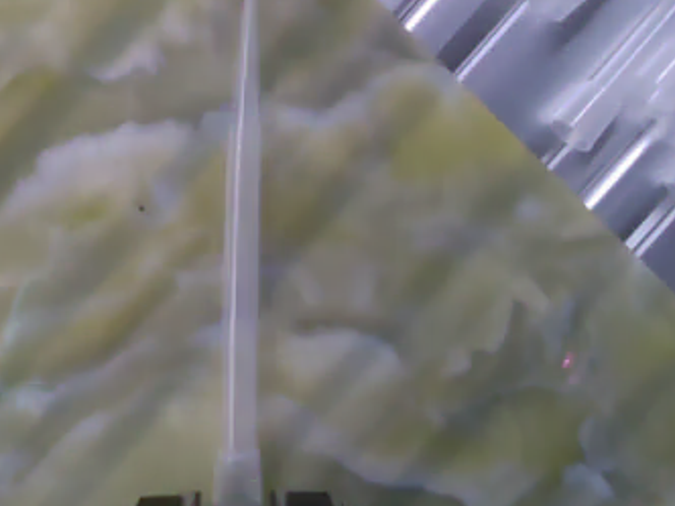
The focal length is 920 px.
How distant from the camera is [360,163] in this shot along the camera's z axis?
0.909 ft

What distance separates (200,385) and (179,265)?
0.123 ft

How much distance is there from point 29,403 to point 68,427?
0.014 m

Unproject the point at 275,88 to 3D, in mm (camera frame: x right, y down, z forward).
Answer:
(-18, -48, 269)

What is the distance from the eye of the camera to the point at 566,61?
28.6 centimetres

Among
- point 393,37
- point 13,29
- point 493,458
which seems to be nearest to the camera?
point 13,29

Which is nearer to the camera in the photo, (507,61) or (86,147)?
(86,147)

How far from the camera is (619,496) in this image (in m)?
0.308

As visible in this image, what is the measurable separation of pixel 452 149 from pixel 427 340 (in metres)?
0.059

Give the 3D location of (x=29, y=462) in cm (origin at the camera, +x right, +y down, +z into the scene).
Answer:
(-9.3, 6.3, 27.0)

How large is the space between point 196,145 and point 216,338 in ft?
0.192

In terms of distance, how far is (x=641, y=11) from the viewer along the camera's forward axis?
28.8cm

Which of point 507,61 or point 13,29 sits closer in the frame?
point 13,29

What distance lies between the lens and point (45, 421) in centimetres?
26.9

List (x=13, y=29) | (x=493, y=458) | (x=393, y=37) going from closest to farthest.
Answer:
(x=13, y=29) → (x=393, y=37) → (x=493, y=458)

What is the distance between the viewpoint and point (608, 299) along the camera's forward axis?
298mm

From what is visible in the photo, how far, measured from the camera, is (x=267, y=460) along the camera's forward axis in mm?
284

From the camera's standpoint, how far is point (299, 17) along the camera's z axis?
0.878ft

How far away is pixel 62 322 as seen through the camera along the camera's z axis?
0.872 feet

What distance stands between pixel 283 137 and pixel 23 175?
7.7 cm

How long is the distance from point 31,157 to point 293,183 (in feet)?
0.252

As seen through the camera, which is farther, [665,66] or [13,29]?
[665,66]

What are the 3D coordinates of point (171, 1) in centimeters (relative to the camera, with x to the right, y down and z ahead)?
(-4.7, -7.2, 26.0)
